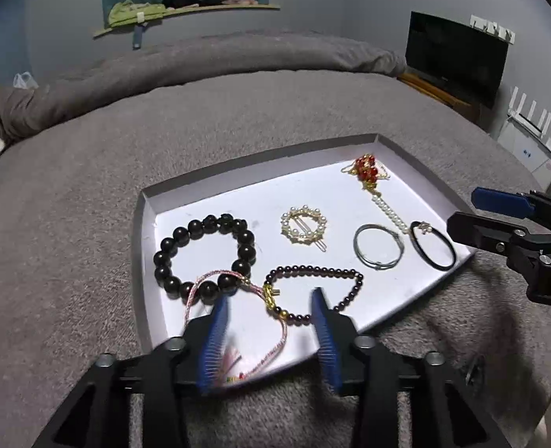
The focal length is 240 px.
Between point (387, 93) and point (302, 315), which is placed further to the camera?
point (387, 93)

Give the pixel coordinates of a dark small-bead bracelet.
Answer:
(325, 283)

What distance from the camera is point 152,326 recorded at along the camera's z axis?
0.428ft

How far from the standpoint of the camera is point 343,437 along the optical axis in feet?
0.315

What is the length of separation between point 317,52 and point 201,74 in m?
0.382

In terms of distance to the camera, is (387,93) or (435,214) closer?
(435,214)

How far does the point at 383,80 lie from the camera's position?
0.687 metres

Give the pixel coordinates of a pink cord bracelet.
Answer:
(271,346)

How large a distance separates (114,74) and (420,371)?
2.765 feet

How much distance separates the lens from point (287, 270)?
177 millimetres

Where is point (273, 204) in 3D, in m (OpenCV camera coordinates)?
(-0.002, -0.019, 0.235)

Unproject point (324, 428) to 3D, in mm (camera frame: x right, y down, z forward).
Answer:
(29, 116, 101)

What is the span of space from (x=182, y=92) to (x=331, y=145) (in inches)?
17.96

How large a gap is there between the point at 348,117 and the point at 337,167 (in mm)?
187

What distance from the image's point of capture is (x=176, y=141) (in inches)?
13.16

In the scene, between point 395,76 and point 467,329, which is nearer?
point 467,329

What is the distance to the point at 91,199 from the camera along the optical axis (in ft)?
0.802

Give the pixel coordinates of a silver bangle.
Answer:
[378, 245]

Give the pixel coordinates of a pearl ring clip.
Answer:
(304,227)

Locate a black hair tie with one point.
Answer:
(432, 251)

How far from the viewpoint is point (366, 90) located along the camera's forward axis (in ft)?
1.818

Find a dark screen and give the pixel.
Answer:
[457,59]

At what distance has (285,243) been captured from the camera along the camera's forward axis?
0.663ft
